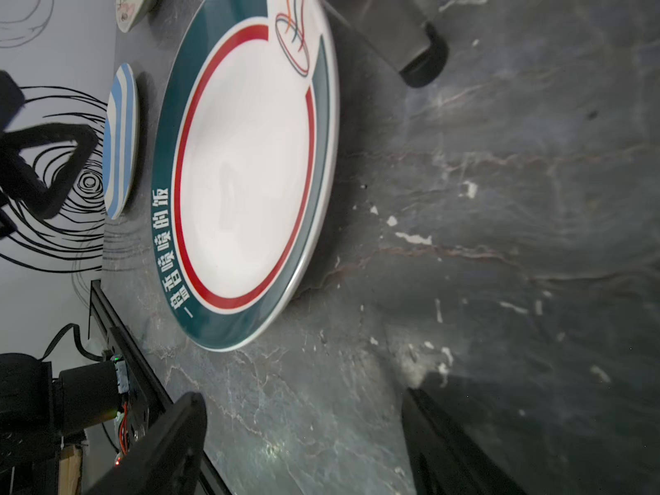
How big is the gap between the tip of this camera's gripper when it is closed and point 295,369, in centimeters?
4.9

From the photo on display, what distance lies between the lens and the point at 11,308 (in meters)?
0.435

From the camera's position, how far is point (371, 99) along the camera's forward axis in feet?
0.381

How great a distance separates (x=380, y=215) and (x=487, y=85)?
0.165 feet

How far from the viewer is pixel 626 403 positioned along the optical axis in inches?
2.83

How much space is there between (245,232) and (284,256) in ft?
0.152

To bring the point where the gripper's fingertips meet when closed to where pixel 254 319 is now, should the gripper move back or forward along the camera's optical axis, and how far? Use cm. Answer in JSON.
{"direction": "forward", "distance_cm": 3.3}

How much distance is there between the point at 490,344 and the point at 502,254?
0.084 ft

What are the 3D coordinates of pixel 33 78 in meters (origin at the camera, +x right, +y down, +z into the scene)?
(-0.499, -0.266, 0.413)

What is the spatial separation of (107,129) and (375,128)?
0.506 m

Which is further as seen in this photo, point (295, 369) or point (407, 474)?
point (295, 369)

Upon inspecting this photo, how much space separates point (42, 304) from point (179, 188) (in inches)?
20.10

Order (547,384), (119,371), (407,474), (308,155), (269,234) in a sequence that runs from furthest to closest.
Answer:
(119,371) > (269,234) > (308,155) > (407,474) > (547,384)

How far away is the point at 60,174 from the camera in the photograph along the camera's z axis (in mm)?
200

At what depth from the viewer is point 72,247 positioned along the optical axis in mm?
485

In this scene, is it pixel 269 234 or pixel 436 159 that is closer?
pixel 436 159

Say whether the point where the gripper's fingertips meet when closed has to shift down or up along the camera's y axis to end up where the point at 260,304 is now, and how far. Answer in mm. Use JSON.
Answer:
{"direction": "up", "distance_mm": 25}

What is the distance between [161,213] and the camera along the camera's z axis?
0.710 ft

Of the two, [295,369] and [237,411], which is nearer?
[295,369]

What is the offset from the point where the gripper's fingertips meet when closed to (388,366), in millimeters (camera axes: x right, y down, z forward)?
(33, -7, 15)

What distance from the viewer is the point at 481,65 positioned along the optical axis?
9.1cm

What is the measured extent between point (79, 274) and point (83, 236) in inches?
2.80

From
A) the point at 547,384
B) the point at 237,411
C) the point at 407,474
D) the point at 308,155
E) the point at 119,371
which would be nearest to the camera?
the point at 547,384

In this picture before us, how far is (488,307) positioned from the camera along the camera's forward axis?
89 mm

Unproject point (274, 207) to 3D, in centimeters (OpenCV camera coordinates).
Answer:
(-3.0, -2.0, 14.4)

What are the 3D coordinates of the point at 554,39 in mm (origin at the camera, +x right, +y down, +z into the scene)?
(60, -53, 81)

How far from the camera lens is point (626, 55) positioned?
2.87 inches
